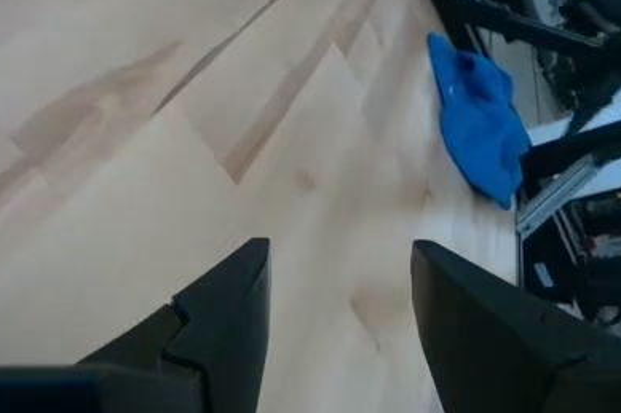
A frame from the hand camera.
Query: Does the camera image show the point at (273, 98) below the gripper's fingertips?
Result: No.
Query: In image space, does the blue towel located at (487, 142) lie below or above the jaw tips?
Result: The blue towel located at (487, 142) appears above the jaw tips in the shot.
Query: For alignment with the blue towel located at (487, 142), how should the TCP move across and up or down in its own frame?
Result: It's 163 millimeters right and 80 millimeters down.
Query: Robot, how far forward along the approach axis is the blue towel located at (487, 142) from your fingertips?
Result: Looks like 353 millimeters.
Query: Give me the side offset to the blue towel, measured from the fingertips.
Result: About 163 millimeters right.
